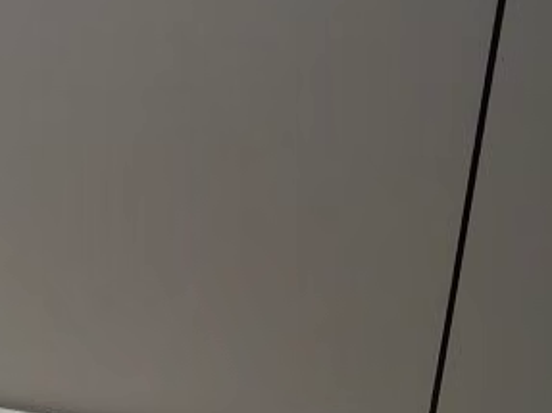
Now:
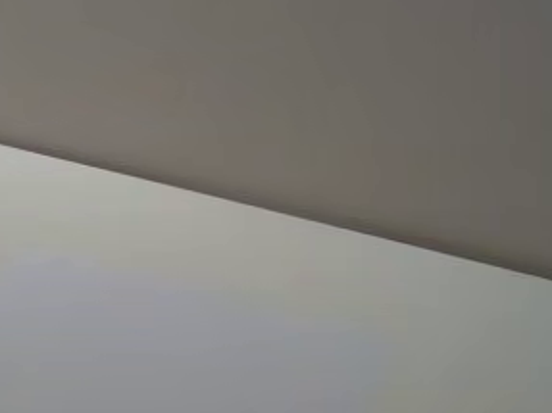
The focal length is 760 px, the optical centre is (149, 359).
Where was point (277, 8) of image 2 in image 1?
[106, 270]
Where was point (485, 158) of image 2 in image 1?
[286, 372]
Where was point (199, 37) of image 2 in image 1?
[45, 293]
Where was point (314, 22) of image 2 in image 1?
[137, 279]
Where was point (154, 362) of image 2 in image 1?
out of view
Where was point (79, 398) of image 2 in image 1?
out of view
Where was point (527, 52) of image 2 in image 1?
[301, 294]
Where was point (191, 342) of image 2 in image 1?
out of view
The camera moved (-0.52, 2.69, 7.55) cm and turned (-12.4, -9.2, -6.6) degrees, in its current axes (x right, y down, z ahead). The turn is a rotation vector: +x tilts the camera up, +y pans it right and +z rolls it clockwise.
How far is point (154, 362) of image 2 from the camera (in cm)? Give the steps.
Match in image 1: out of view, so can't triangulate
Estimated depth ≈ 35.6 cm
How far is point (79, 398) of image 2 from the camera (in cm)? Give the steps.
Match in image 1: out of view, so can't triangulate
Estimated depth ≈ 33.0 cm
